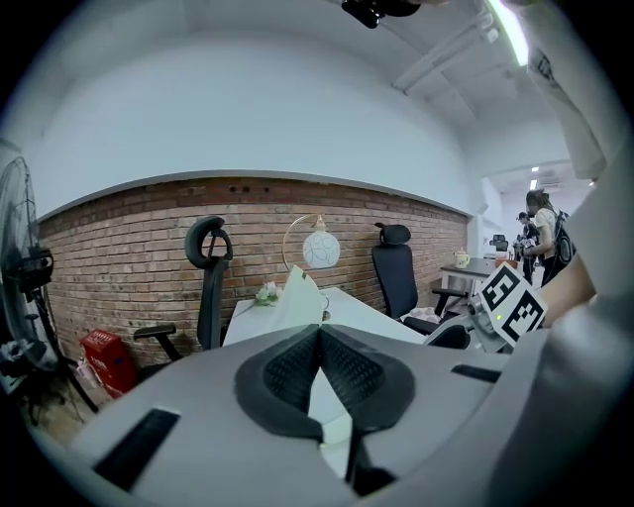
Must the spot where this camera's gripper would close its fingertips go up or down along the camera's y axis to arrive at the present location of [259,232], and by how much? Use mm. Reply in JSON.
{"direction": "up", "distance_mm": 169}

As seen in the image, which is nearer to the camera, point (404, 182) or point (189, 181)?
point (189, 181)

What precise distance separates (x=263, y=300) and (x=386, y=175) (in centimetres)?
114.9

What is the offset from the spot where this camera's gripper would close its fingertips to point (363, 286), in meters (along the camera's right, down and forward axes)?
(0.333, 0.212, 0.988)

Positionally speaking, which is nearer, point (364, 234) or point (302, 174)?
point (302, 174)

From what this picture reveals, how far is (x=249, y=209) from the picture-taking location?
2.616 feet

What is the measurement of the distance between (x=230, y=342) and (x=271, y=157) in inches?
33.20

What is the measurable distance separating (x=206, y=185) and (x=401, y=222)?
58.93 inches

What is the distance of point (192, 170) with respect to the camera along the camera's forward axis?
1.823 feet

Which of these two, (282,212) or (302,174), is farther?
(282,212)

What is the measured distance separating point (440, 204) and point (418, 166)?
0.526m

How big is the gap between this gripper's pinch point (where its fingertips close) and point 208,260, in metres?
0.462

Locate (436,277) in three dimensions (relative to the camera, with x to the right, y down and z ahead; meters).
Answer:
(1.412, 0.309, 1.503)

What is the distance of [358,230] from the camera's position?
1062 millimetres

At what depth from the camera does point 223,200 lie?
0.741m

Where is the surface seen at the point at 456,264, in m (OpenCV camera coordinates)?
(1.373, 0.128, 1.173)

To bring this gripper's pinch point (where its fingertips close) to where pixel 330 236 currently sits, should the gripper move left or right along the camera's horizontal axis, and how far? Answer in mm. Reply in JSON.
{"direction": "right", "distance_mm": 33}

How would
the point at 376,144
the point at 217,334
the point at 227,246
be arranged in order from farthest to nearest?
the point at 376,144 → the point at 227,246 → the point at 217,334

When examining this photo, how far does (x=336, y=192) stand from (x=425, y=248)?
3.761ft

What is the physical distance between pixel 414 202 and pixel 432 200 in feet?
0.587

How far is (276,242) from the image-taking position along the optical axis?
86.2 cm

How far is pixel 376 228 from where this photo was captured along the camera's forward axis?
1125mm

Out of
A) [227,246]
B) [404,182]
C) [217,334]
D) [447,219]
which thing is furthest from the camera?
[447,219]

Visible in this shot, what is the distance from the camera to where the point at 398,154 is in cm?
100.6

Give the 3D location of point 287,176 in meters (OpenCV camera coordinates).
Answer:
(-0.174, -0.427, 0.782)

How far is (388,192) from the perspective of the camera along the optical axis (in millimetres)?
1068

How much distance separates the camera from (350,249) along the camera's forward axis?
3.421 ft
